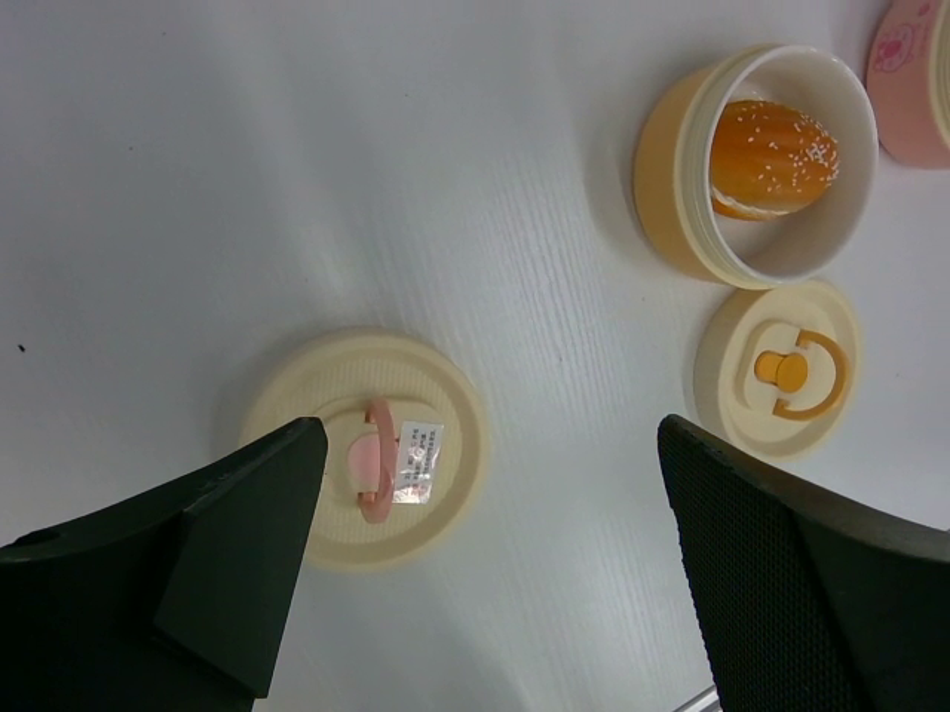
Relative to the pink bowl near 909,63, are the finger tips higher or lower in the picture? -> The finger tips are lower in the picture.
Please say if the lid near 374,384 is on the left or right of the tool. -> Left, no doubt.
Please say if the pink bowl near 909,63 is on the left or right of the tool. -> Right, no doubt.
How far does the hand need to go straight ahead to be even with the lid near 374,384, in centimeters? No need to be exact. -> Still 8 cm.
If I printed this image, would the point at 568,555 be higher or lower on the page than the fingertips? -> The point at 568,555 is lower in the image.
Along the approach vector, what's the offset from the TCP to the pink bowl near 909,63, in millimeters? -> 251 mm ahead.
